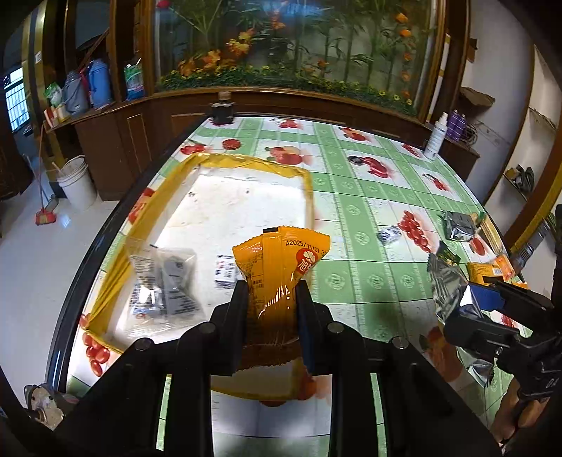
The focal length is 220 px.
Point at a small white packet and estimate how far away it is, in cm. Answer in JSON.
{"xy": [225, 272], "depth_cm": 21.1}
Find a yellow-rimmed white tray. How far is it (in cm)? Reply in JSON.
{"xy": [246, 163], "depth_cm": 32.4}
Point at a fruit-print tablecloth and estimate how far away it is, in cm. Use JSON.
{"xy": [351, 211], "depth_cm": 31.7}
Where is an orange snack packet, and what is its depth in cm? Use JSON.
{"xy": [281, 260], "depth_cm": 11.0}
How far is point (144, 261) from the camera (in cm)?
17.3
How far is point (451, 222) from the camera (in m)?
0.298
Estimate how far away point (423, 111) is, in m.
1.039
